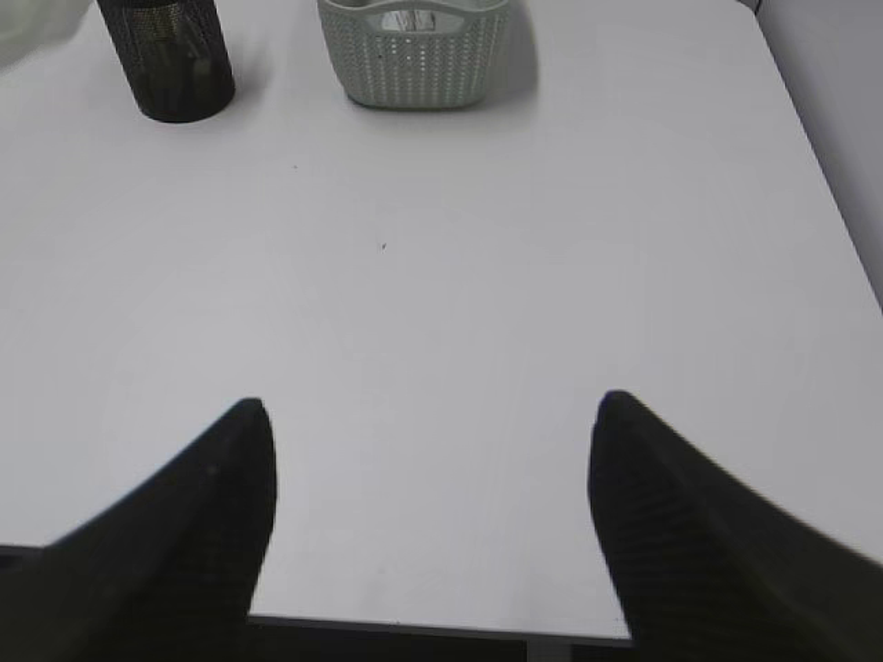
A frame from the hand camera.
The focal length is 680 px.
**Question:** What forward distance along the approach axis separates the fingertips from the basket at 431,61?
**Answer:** The basket at 431,61: 42.7 centimeters.

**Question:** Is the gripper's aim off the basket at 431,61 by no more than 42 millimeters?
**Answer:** Yes.

